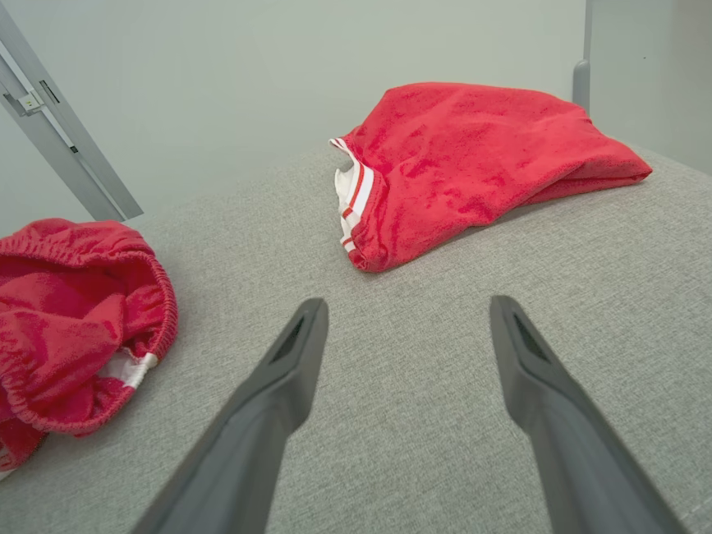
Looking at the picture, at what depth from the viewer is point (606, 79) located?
4.730 feet

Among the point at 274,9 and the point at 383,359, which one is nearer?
the point at 383,359

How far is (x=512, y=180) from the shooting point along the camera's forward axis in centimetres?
27.0

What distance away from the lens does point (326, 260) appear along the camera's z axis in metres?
0.288

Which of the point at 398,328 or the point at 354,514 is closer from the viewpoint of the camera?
the point at 354,514

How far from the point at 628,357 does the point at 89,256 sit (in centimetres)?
29.7

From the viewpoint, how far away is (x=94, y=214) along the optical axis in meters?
0.750

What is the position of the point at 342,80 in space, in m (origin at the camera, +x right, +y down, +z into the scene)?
(-0.026, -0.339, 0.748)

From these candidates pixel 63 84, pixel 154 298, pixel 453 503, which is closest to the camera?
pixel 453 503

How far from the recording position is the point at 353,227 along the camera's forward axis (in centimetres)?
25.1

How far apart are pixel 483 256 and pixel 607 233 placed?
0.080 m

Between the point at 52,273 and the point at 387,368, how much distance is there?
0.197 meters

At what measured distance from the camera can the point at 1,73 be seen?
614 millimetres

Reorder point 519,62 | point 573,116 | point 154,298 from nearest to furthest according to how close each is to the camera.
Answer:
point 154,298, point 573,116, point 519,62

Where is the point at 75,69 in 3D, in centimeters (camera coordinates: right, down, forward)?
(-42.2, -29.8, 63.8)

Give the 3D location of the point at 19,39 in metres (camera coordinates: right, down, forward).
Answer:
(-0.481, -0.324, 0.601)

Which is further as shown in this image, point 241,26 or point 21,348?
point 241,26

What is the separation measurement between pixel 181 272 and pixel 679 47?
6.954 feet

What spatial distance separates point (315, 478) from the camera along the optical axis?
0.181 m

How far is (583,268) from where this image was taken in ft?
0.750

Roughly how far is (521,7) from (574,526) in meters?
0.939

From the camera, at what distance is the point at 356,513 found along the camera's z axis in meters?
0.167

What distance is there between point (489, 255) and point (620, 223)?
8.9 cm
